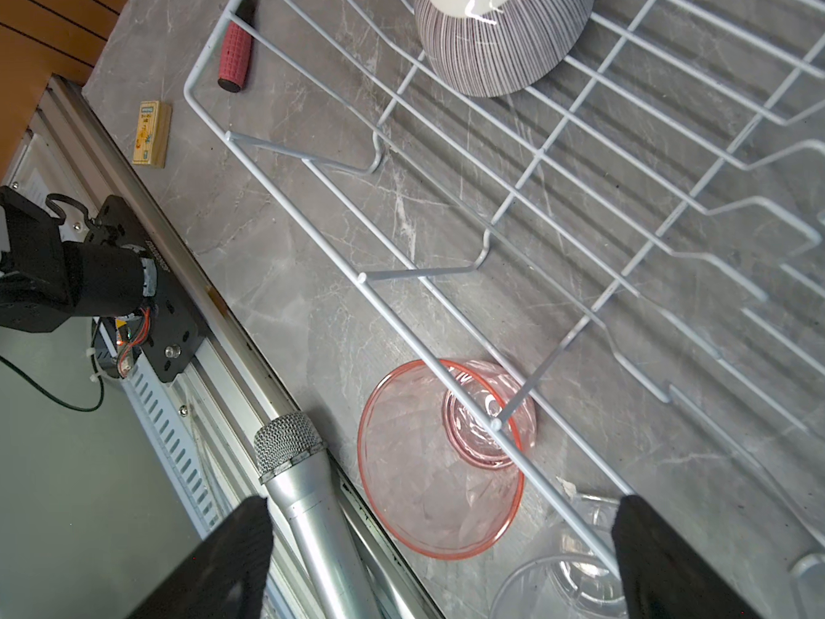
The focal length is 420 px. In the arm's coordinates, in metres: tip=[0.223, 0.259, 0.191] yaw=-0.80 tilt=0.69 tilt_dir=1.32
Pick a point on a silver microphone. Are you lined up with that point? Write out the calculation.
Silver microphone: pixel (288, 444)
Going straight down, the gripper lands at: (557, 395)
Offset right in the picture ≈ -0.181 m
Offset up in the picture ≈ -0.035 m
Picture right, in the arm's axes = (cos(yaw), sin(yaw)) = (cos(-0.80), sin(-0.80)) = (0.697, -0.717)
Picture up, in the arm's axes = (-sin(yaw), cos(yaw)) = (0.717, 0.697)
Move = offset right × picture right + offset up × picture up = -0.181 × (0.697, -0.717) + (-0.035) × (0.717, 0.697) = (-0.151, 0.105) m
Goal = tip + move = (0.223, 0.259) + (-0.151, 0.105) = (0.072, 0.364) m
Distance to move = √((-0.151)² + 0.105²) = 0.184 m
Lined up (within 0.02 m)? 0.184 ≥ 0.02, so no
